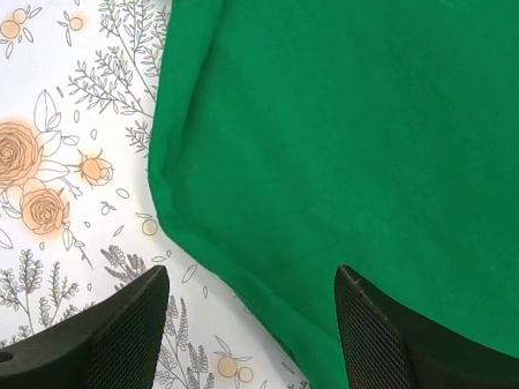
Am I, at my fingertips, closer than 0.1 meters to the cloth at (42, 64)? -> no
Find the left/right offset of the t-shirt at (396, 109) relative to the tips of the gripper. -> right: 79 millimeters
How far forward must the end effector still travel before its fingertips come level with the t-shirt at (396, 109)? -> 127 millimeters
